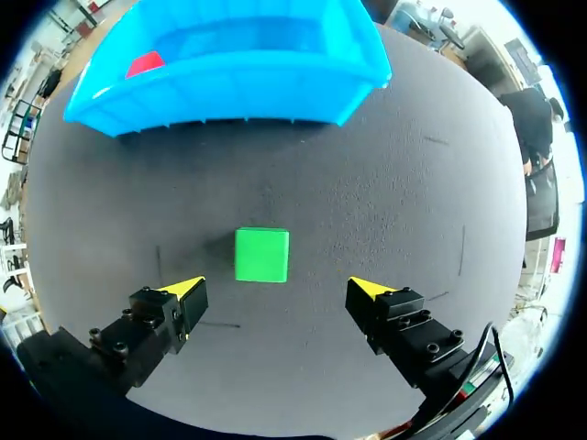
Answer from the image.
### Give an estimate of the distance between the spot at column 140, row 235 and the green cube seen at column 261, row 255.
11.1 cm

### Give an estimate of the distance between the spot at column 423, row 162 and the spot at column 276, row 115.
13.7 cm

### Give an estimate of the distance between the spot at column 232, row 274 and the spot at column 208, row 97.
12.2 cm

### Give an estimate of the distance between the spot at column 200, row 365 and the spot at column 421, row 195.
25.9 cm

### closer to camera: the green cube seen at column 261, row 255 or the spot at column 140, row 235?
The green cube seen at column 261, row 255

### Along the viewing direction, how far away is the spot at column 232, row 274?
13.4 cm

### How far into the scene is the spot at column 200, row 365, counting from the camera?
13.1 cm

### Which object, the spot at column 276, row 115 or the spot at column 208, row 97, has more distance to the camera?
The spot at column 276, row 115

